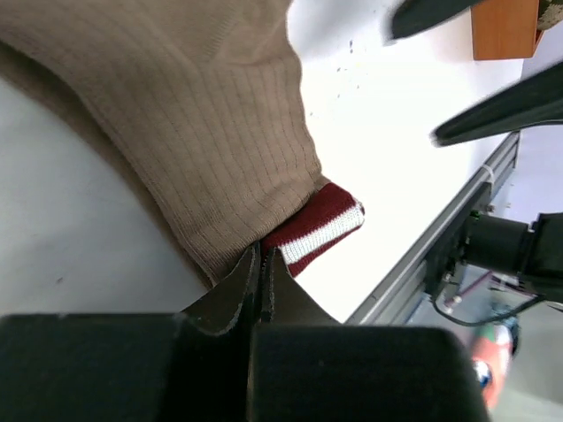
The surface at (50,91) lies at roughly 0.091 metres from the camera.
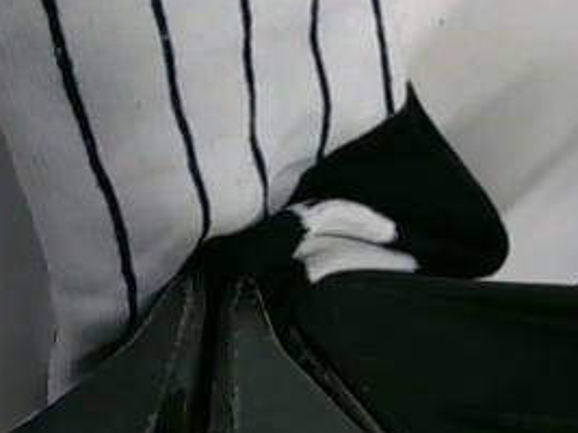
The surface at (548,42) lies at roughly 0.229 metres from the camera.
